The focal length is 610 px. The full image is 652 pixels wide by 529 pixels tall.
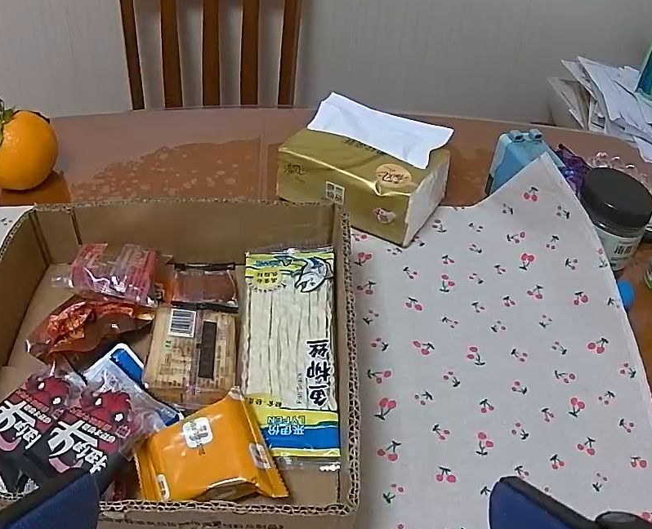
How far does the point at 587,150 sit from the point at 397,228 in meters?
0.340

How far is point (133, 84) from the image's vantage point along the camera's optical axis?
3.958ft

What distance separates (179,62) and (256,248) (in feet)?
2.935

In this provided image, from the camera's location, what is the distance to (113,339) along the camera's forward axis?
0.416m

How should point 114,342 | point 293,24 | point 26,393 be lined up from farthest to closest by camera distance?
point 293,24
point 114,342
point 26,393

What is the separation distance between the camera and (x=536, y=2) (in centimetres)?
123.1

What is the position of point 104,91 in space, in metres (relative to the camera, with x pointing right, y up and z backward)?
(-0.513, 0.419, -1.332)

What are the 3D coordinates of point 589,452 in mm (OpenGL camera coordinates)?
(191, -130, -392)

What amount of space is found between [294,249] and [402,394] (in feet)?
0.460

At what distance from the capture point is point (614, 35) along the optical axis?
1.276 m

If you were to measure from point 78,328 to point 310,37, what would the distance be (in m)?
1.050

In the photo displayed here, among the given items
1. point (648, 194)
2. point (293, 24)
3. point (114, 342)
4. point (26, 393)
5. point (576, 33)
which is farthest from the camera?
point (576, 33)

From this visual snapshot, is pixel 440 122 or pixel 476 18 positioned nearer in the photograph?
pixel 440 122

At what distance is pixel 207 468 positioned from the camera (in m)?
0.317

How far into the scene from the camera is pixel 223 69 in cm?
127.2

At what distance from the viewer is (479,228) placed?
0.563 metres

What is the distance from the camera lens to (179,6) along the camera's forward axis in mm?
1165

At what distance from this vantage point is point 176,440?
0.329 metres

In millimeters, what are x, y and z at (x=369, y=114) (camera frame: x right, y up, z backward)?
(43, 147, -582)

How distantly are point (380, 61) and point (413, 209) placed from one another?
921 millimetres

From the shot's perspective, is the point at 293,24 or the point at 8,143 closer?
the point at 8,143

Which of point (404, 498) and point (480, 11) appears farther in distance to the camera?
point (480, 11)

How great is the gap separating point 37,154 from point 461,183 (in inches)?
16.79
